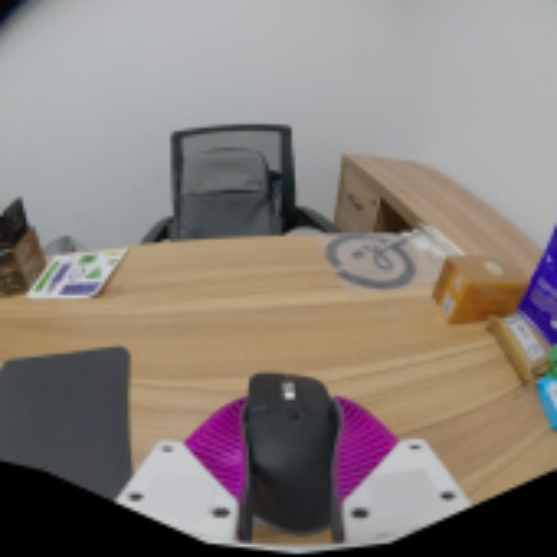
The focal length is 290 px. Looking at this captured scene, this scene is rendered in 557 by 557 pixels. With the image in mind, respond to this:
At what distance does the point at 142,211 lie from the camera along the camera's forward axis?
159.7 cm

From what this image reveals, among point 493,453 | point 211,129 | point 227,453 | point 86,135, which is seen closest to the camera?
point 227,453

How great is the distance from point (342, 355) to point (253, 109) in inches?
56.49

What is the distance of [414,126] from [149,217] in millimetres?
1632

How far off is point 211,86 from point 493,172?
1.38m

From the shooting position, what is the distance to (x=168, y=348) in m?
0.32

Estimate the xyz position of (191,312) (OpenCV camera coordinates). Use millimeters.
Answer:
(-116, 44, 369)

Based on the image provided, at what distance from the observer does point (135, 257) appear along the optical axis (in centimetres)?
47.7

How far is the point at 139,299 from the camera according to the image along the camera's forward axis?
38.6cm

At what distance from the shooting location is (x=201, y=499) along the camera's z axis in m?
0.06

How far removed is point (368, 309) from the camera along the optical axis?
15.02 inches

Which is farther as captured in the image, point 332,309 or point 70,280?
point 70,280

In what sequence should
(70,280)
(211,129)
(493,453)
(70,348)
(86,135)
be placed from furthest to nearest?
(86,135) → (211,129) → (70,280) → (70,348) → (493,453)

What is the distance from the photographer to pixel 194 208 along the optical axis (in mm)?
810

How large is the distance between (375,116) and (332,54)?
1.477 ft

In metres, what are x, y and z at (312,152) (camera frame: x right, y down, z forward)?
(0.184, -0.718, 1.511)

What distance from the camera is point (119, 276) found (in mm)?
431

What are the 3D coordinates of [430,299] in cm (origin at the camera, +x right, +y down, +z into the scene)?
(23.6, 3.1, 40.1)

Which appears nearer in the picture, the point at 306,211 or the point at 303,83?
the point at 306,211

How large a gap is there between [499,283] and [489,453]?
9.38 inches

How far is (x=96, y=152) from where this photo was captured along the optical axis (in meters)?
1.31

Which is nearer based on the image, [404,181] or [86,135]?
[404,181]

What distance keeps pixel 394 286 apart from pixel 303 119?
131.2 centimetres
